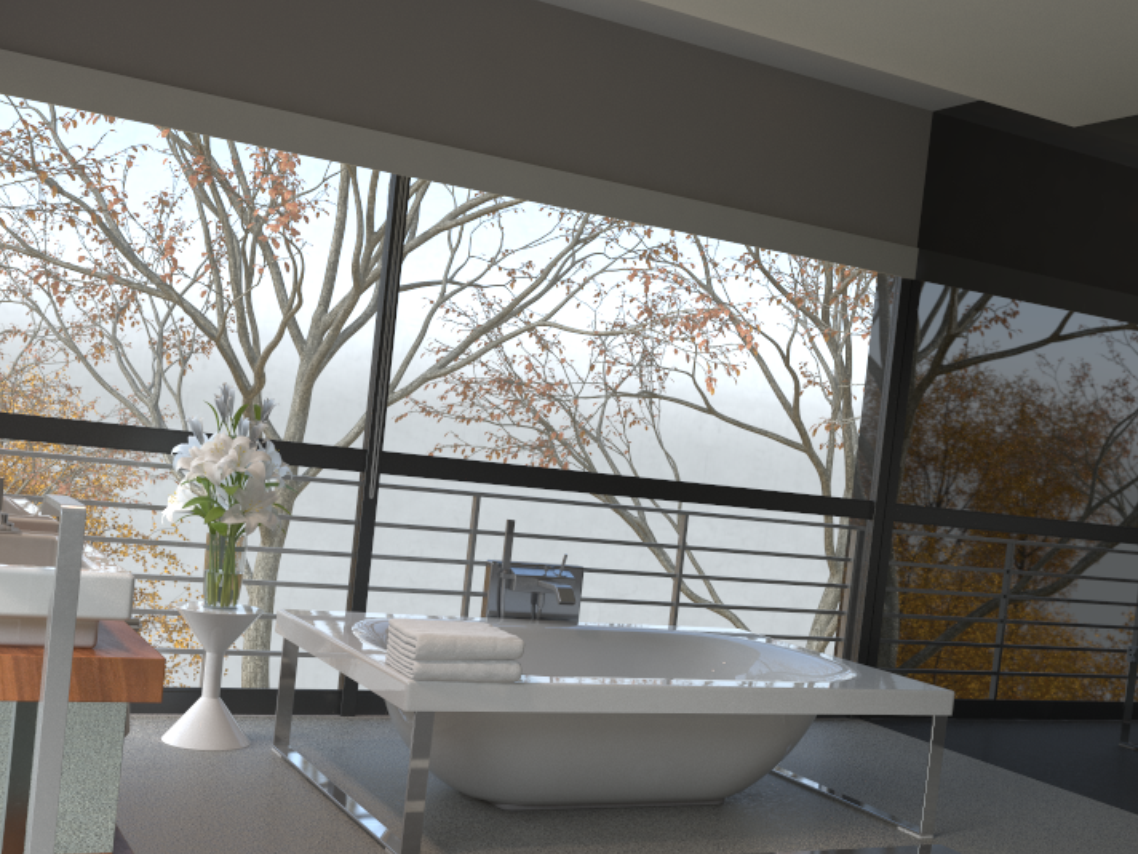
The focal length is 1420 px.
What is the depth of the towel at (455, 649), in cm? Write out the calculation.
Edges: (385, 648), (522, 653)
True span: about 38.8 cm
Apparent span = sqrt((522 - 385)^2 + (653 - 648)^2) = 137 px
Distance from the camera = focal length * true span / apparent span = 1420 * 38.8 / 137 = 402.2 cm
